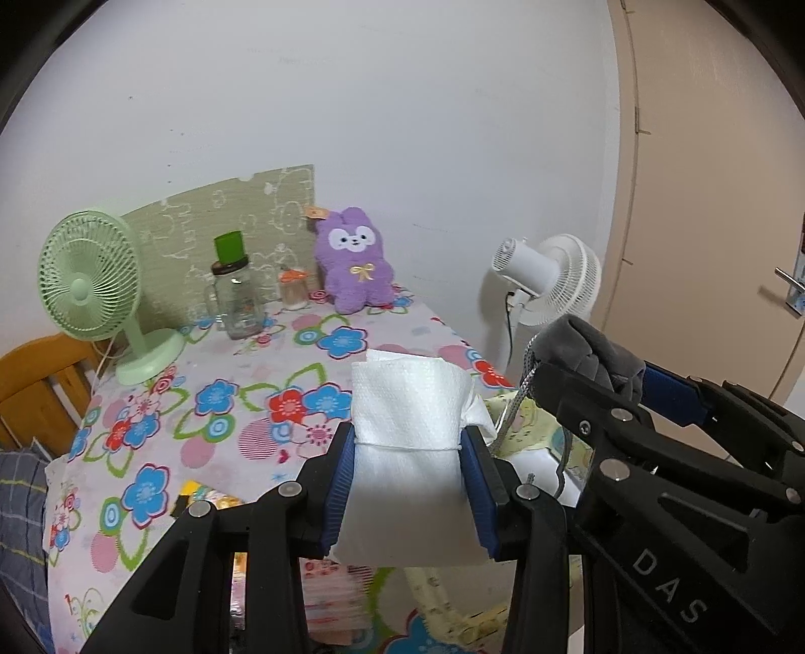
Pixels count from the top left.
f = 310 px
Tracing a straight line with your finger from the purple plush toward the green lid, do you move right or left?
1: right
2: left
2

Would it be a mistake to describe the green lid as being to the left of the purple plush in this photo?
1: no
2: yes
1

